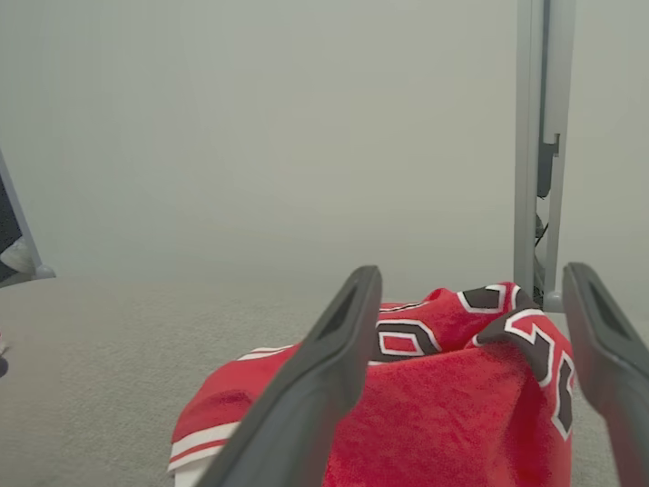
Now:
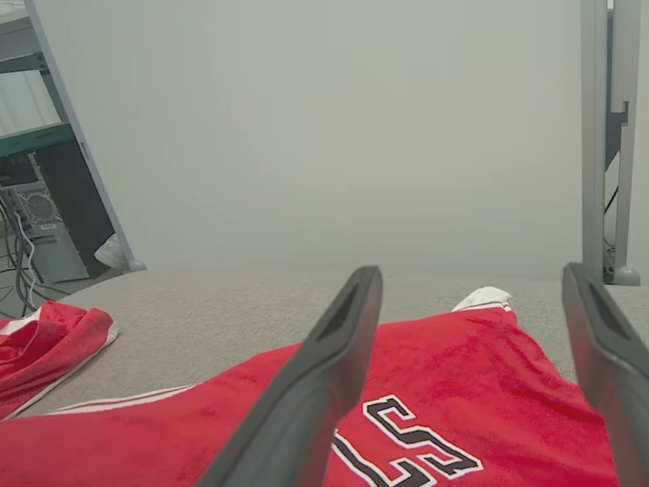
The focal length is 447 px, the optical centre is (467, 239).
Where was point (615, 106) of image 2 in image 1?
[547, 137]
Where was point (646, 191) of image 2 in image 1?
[575, 219]
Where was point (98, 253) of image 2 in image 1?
[4, 256]
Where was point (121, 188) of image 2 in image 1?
[30, 187]
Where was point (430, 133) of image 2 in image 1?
[367, 150]
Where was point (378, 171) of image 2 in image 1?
[313, 184]
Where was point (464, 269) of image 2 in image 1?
[397, 288]
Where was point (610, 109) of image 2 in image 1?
[543, 139]
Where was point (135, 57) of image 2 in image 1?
[55, 50]
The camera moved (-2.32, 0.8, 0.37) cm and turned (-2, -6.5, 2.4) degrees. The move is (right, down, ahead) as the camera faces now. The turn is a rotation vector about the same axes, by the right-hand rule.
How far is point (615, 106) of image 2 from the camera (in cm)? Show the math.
Match in image 1: (547, 137)
Lens distortion: small
Without the rotation = (547, 137) rotated by (2, 6.5, -2.4) degrees = (597, 113)
Disparity in x = 597 - 615 = -18 px
Pixels from centre = 597 - 467 = 130 px
Depth = (focal length × move right - pixels from centre × move ahead) / disparity = (447 × (-2.32) - 130 × 0.37) / (-18) = (-1037.04 - 48.1) / (-18) = -1085.14 / (-18) = 60.3 cm
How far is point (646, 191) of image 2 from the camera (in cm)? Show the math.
Match in image 1: (575, 219)
Lens distortion: small
Without the rotation = (575, 219) rotated by (2, 6.5, -2.4) degrees = (629, 197)
Disparity in x = 629 - 646 = -17 px
Pixels from centre = 629 - 467 = 162 px
Depth = (focal length × move right - pixels from centre × move ahead) / disparity = (447 × (-2.32) - 162 × 0.37) / (-17) = (-1037.04 - 59.94) / (-17) = -1096.98 / (-17) = 64.5 cm
